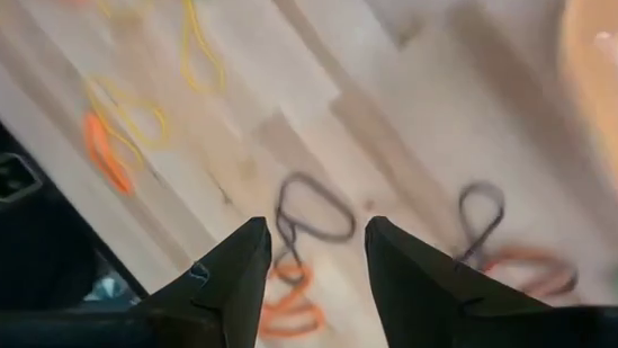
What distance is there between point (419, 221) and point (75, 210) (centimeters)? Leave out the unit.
35.9

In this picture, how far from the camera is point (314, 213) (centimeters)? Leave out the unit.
27.9

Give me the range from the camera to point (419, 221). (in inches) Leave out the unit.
9.9

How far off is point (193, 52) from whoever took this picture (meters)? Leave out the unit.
0.260

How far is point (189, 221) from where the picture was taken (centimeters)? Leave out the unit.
33.2

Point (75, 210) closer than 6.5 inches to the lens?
No.

